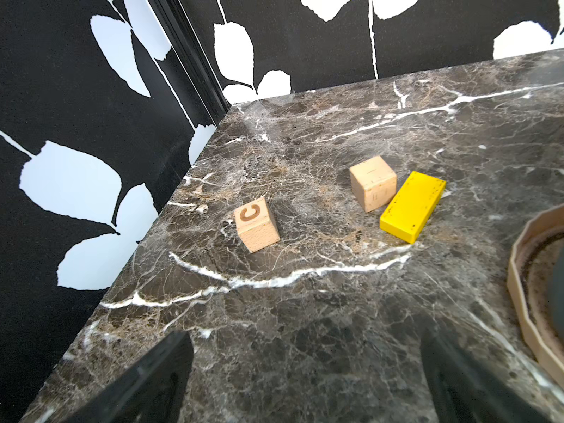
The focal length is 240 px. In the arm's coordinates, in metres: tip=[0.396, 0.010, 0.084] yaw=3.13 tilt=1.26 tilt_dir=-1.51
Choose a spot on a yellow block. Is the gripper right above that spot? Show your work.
Yellow block: at (408, 212)
Going straight down, the gripper lands at: (331, 378)
Gap right in the image ≈ 0.071 m
Gap up in the image ≈ 0.094 m
Image right, in the arm's axes = (cos(yaw), sin(yaw)) = (cos(3.13), sin(3.13)) = (-1.000, 0.012)
Image up, in the arm's axes = (-sin(yaw), cos(yaw)) = (-0.012, -1.000)
Move = gap right * image right + gap up * image up = 0.071 * (-1.000, 0.012) + 0.094 * (-0.012, -1.000) = (-0.072, -0.093) m
Goal = tip + move = (0.396, 0.010) + (-0.072, -0.093) = (0.324, -0.083) m
Distance to move = sqrt((-0.072)^2 + (-0.093)^2) = 0.118 m
Lined up (within 0.02 m)? 0.118 >= 0.02, so no
